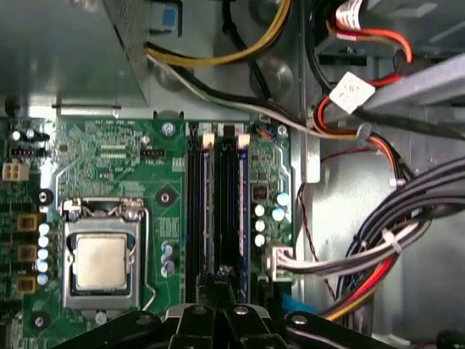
Q: Guess how far the green motherboard seen at (117,160) is from the lens. Answer in millimetres. No need to be exact. Format: JSON
A: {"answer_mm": 210}
Q: How much jaw opening does the processor socket seen at (102,260) require in millimetres? No need to be exact. Format: JSON
A: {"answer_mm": 32}
Q: What is the depth value of the white tag seen at (351,92) in millimetres? No need to be exact. Format: JSON
A: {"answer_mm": 146}
Q: What is the depth value of the processor socket seen at (102,260) in millimetres? No need to be exact. Format: JSON
A: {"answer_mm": 200}
